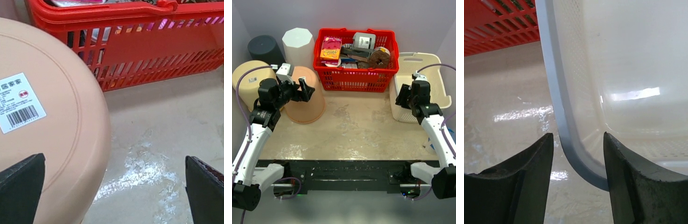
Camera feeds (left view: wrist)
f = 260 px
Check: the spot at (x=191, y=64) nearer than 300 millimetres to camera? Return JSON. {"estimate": false}
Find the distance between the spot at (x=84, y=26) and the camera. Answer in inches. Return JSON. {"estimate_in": 11.0}
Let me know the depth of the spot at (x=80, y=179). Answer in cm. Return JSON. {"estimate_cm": 18.6}
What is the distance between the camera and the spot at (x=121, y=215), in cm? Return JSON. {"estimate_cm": 41.6}
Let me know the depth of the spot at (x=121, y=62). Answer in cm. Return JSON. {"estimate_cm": 40.8}
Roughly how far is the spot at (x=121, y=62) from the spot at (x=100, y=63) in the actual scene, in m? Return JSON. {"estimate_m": 0.036}
